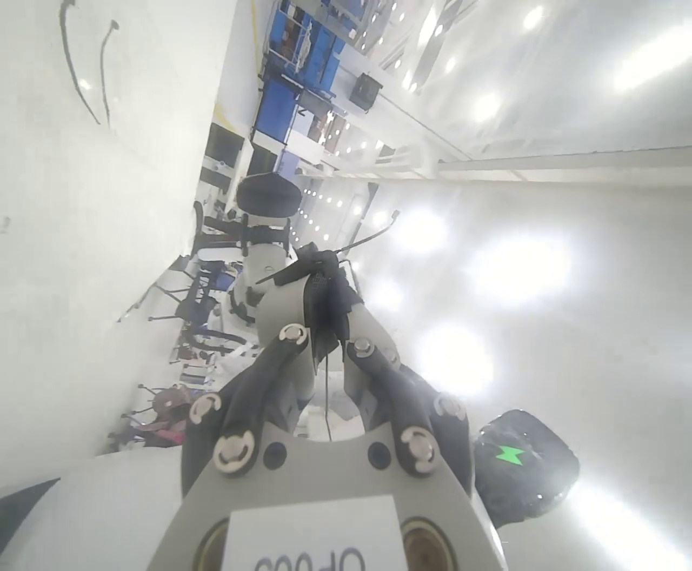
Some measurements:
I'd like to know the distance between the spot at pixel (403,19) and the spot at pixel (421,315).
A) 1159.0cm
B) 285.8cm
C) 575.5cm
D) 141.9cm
C
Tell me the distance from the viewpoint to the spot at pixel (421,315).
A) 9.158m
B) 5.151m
B
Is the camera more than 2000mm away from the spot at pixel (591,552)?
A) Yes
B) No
A
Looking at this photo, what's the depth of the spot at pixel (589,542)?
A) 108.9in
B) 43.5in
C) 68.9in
A
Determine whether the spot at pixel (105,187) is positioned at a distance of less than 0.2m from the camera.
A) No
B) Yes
A
